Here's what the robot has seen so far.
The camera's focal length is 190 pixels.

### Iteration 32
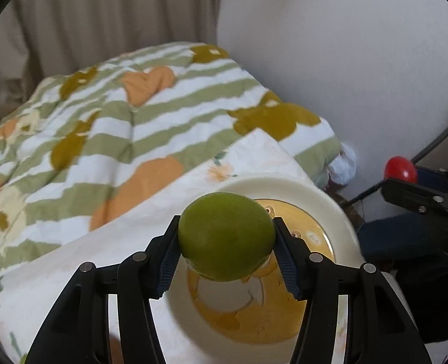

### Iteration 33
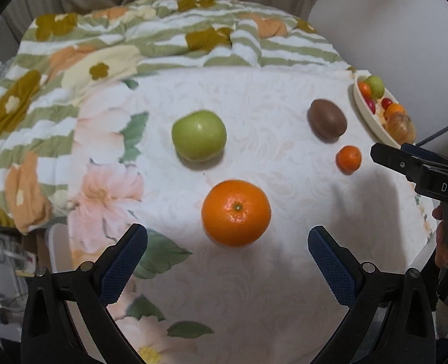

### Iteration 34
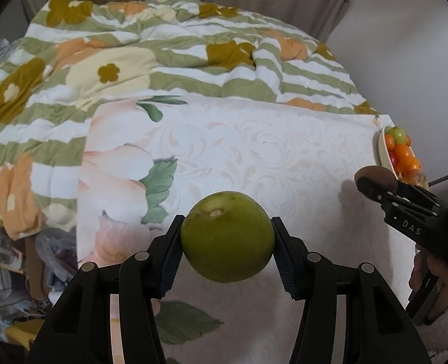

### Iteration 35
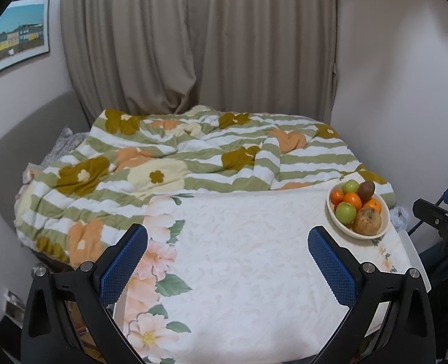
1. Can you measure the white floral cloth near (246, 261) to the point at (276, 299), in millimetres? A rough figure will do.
roughly 102 millimeters
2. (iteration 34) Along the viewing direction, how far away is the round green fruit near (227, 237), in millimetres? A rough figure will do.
roughly 83 millimeters
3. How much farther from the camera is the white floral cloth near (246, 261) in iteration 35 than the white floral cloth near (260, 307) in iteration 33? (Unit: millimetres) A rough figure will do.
201 millimeters
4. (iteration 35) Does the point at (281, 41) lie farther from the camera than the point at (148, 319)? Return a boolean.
true
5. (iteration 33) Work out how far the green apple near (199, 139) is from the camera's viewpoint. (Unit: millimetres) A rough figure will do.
roughly 163 millimeters
